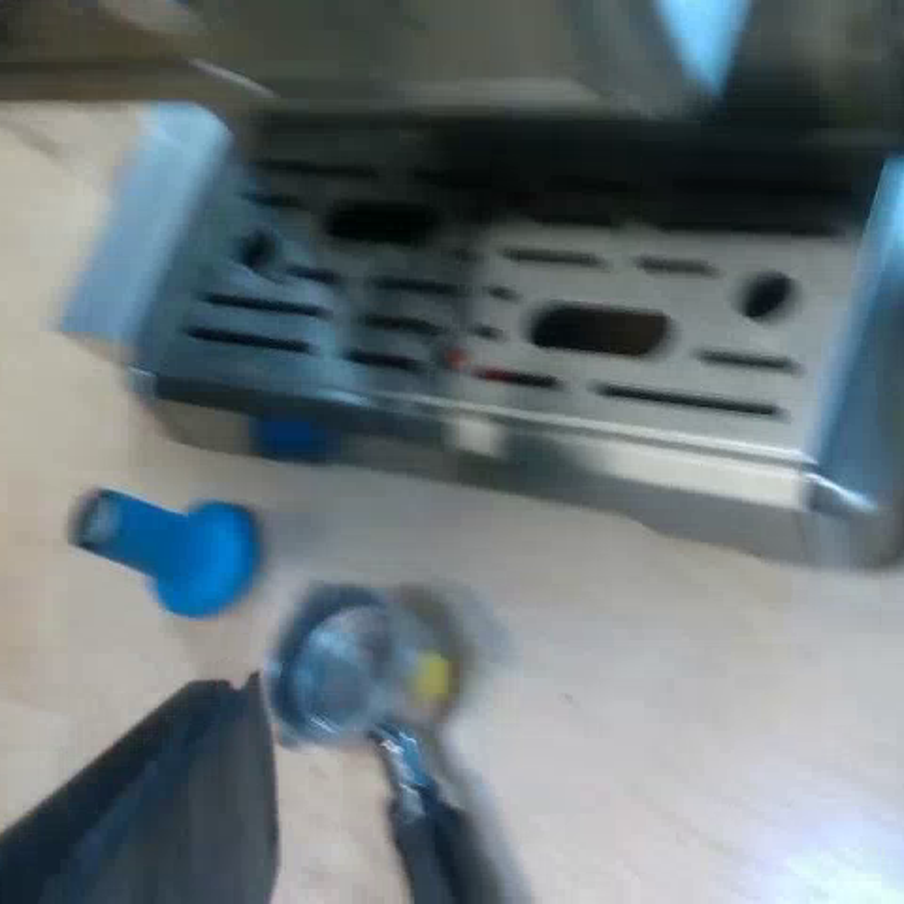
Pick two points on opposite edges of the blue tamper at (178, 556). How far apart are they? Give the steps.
Physical span ≈ 7.3 cm
Endpoints: (75, 545), (260, 566)
Span in pixels = √((260 - 75)² + (566 - 545)²) = 186 px
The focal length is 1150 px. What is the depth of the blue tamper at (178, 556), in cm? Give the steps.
Distance = focal length · physical span / span in pixels = 1150 · 7.3 / 186 = 45.1 cm
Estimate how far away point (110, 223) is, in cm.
52.4
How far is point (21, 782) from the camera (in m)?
0.50
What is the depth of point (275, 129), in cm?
49.3
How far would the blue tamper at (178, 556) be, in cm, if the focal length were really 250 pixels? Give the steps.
Distance = focal length · physical span / span in pixels = 250 · 7.3 / 186 = 9.8 cm
